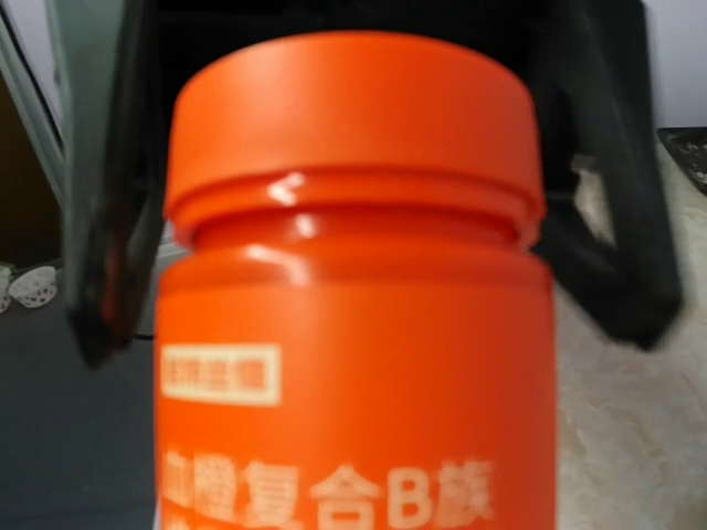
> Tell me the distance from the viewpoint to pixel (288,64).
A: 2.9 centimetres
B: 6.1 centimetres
B: 6.1 centimetres
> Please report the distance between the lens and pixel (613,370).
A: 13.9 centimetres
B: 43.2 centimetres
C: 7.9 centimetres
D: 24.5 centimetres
B: 43.2 centimetres
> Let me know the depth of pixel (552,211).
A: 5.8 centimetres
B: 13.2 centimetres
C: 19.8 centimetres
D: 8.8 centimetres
B: 13.2 centimetres
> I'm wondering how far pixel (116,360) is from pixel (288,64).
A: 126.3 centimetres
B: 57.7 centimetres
B: 57.7 centimetres
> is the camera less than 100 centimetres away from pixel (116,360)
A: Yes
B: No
A: Yes
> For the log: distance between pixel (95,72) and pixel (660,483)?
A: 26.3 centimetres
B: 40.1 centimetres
B: 40.1 centimetres
